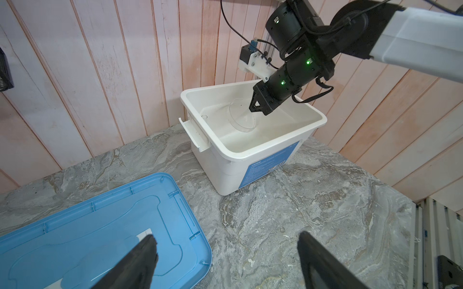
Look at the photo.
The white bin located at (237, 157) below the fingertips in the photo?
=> No.
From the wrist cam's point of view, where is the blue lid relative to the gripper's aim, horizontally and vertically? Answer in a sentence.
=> Pointing the fingers straight at the blue lid calls for a shift of 288 millimetres to the left and 193 millimetres down.
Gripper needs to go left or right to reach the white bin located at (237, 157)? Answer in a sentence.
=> Aligning the TCP with the white bin requires a shift to the right.
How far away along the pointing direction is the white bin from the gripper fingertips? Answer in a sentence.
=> Moving straight along its axis, the tool tip reaches the level of the white bin after 181 millimetres.
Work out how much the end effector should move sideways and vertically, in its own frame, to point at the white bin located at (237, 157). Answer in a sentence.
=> To center the white bin located at (237, 157) on the tool axis, the gripper moves 21 millimetres to the right and 49 millimetres down.
